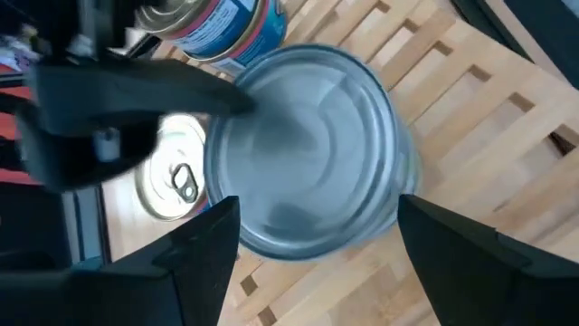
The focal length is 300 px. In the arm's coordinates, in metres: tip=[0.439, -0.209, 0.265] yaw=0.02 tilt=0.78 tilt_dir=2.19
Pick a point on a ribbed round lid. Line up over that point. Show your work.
Ribbed round lid: at (308, 148)
Spot straight below the gripper: (321, 213)
Gap right in the picture ~ -0.003 m
Gap up in the picture ~ 0.026 m
Picture right, in the arm's axes = (cos(yaw), sin(yaw)) = (cos(0.02), sin(0.02)) = (1.000, 0.020)
Picture up, in the arm's axes = (-sin(yaw), cos(yaw)) = (-0.020, 1.000)
Move = gap right * picture right + gap up * picture up = -0.003 * (1.000, 0.020) + 0.026 * (-0.020, 1.000) = (-0.004, 0.026) m
Target = tip + move = (0.439, -0.209) + (-0.004, 0.026) = (0.435, -0.183) m
Distance to move = sqrt((-0.004)**2 + 0.026**2) = 0.026 m
Already lined up (within 0.02 m)? 0.026 >= 0.02, so no
